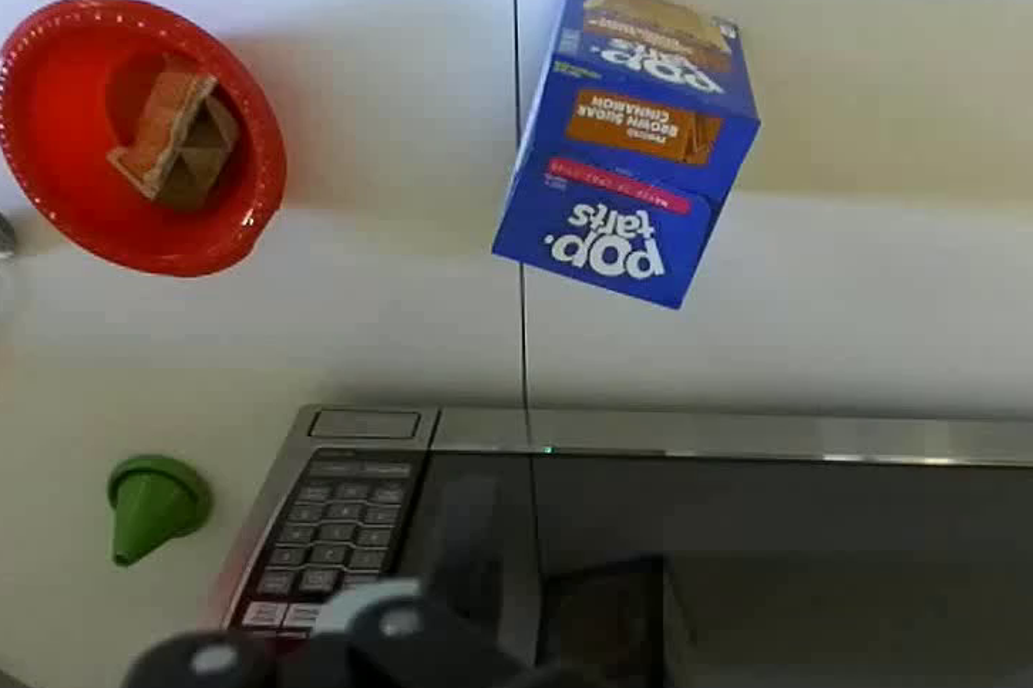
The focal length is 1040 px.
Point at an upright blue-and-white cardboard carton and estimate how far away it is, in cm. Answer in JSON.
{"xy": [626, 144], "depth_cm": 43.2}
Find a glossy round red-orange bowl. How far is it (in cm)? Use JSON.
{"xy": [64, 138], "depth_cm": 56.3}
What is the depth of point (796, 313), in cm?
62.5
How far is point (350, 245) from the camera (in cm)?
61.6
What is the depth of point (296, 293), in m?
0.636
